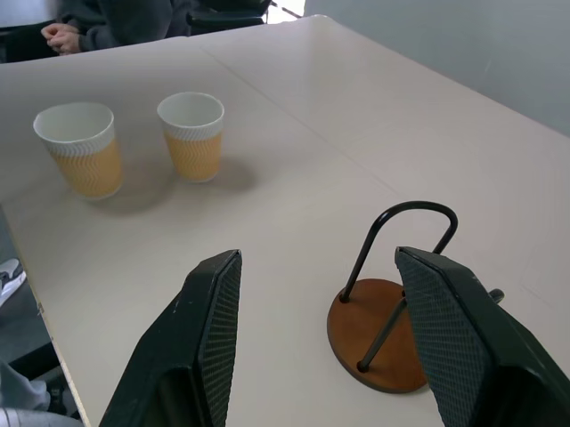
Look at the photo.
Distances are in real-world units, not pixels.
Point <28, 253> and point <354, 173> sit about 37.3 cm from each other.
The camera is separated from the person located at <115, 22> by 88.7 cm.
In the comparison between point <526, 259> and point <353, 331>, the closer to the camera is point <353, 331>.
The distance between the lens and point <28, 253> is 33.1 cm.
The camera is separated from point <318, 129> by 52.0 cm.
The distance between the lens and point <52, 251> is 33.4 cm.
